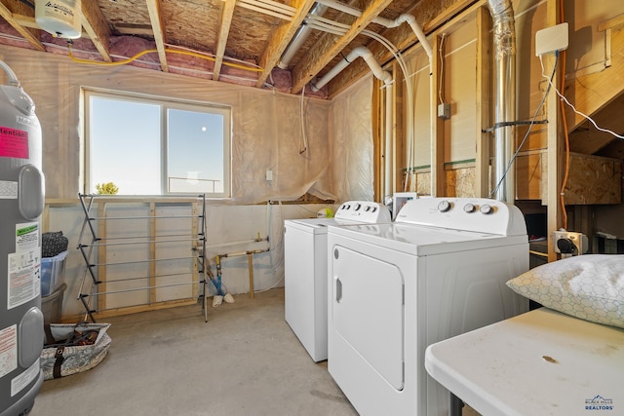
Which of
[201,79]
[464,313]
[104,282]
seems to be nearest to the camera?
[464,313]

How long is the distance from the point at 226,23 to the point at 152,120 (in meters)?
1.32

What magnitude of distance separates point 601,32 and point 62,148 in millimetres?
3641

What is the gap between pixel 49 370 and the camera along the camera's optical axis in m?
1.53

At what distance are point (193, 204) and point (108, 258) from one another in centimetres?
85

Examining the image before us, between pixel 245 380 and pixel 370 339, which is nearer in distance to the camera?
pixel 370 339

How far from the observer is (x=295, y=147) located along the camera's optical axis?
3.14 metres

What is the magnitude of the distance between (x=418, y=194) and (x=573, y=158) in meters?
0.90

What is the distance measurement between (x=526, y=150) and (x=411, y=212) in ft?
2.29

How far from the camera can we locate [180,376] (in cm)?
156

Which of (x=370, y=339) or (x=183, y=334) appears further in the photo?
(x=183, y=334)

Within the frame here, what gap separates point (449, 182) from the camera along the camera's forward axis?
1.90m

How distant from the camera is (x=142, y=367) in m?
1.64

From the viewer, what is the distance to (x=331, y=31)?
2.05 m

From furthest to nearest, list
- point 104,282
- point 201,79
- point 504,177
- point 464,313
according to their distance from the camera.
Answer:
point 201,79, point 104,282, point 504,177, point 464,313

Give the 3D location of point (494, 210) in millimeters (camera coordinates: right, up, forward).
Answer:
(808, -13, 1167)

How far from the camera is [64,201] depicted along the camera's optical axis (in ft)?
7.21

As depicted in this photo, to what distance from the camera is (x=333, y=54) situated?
227cm

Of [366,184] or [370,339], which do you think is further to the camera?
[366,184]

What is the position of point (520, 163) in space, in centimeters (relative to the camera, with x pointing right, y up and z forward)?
(118, 25, 150)

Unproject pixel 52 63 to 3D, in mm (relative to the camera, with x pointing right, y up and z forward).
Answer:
(-2209, 1227, 2244)

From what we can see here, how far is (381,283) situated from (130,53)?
303cm

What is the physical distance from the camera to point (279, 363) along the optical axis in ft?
5.48
